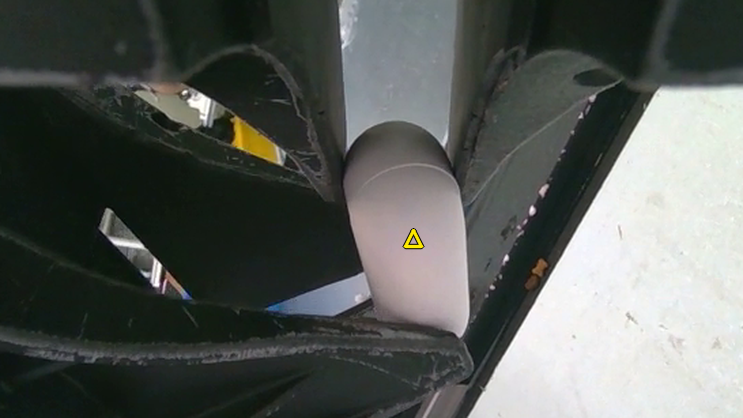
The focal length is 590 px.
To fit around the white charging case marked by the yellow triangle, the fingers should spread 1 in.
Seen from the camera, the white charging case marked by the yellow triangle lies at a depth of 5 in.
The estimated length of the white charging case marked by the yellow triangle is 2 in.
